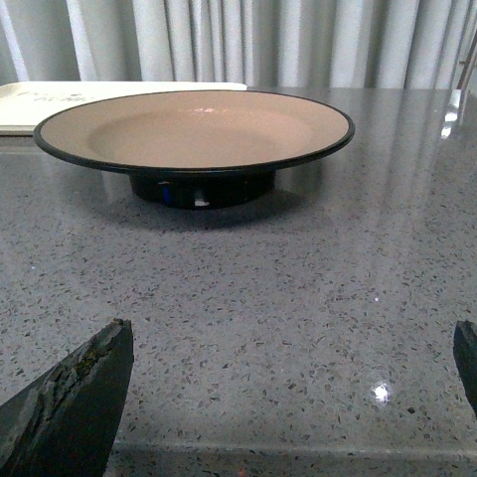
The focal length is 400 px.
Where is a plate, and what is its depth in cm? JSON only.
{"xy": [180, 141], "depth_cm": 34.1}
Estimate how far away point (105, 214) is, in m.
0.270
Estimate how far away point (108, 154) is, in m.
0.279
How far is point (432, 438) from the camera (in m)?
0.129
